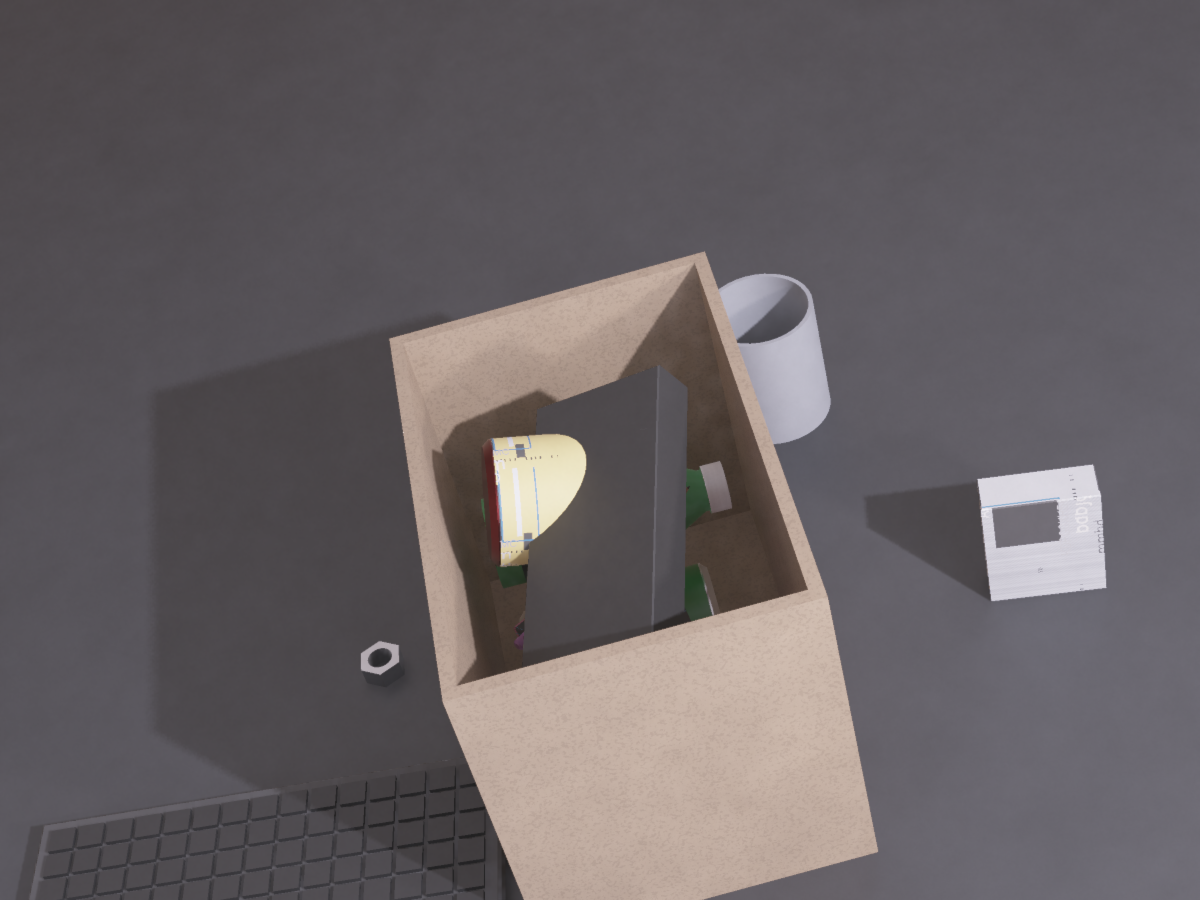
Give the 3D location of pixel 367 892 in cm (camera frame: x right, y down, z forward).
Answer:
(-13.7, 26.1, 119.3)

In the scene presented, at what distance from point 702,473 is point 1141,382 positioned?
1.147 ft

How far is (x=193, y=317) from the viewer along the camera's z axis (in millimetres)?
1675

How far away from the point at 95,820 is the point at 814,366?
0.563m

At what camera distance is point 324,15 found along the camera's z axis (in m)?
1.995

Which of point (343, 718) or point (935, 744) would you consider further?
point (343, 718)

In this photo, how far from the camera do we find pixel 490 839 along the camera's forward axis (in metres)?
1.206

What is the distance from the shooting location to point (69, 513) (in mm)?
1527

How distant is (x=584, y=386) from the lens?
127.8 cm

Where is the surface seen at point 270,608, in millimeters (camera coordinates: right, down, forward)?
(-229, 110, 1408)

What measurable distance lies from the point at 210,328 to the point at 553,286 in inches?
11.40

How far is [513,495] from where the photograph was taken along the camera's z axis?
3.718ft

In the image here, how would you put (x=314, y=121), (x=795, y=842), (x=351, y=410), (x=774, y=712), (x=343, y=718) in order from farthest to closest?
(x=314, y=121)
(x=351, y=410)
(x=343, y=718)
(x=795, y=842)
(x=774, y=712)

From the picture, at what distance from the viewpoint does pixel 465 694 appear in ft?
3.333

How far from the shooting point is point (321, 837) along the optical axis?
123.0 centimetres

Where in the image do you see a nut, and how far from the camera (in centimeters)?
(379, 657), 134.4 centimeters

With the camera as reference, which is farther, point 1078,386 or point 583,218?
point 583,218

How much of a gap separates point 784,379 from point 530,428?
195 mm
